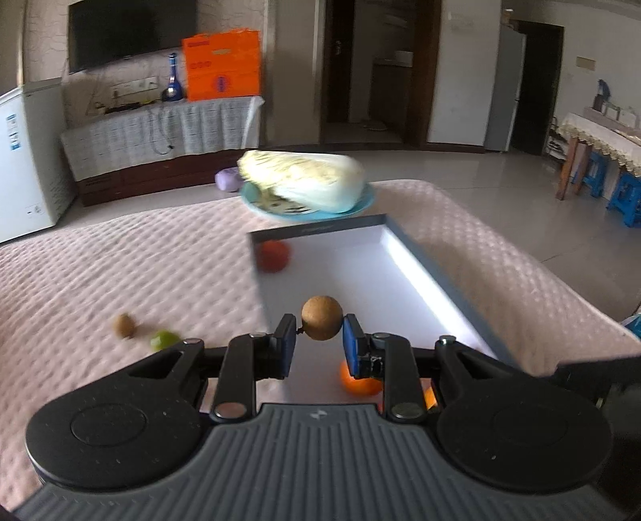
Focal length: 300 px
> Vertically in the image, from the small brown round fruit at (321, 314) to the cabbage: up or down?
up
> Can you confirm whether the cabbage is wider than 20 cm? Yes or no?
no
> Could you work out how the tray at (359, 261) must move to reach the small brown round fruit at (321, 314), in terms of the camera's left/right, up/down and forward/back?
4.6 cm left; 2.0 cm down; 20.6 cm back
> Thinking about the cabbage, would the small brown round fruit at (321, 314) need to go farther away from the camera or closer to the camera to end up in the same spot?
farther
